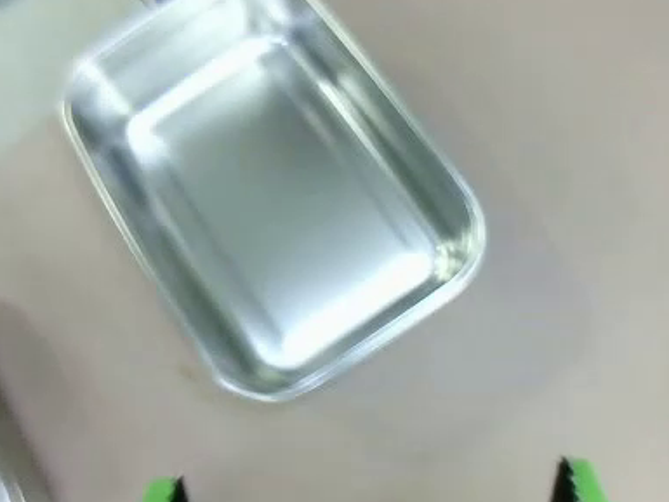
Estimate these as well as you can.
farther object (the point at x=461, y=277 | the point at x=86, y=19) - The point at x=86, y=19.
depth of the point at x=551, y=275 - 11.7 inches.
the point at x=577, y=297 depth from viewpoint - 11.5 inches.
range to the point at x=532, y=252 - 11.8 inches.
